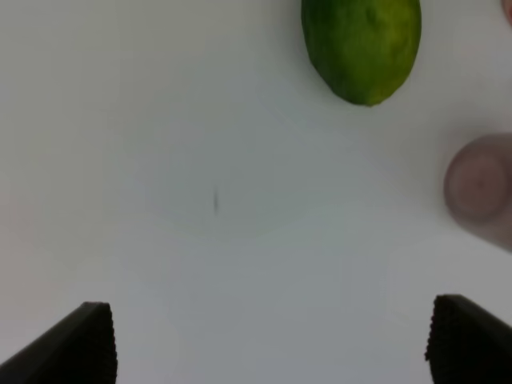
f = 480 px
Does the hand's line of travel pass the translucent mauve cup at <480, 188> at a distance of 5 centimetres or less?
No
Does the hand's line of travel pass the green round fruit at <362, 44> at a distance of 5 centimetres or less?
No
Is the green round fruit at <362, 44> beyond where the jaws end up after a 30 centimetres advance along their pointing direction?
No
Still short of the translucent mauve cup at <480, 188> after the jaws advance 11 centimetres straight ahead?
Yes
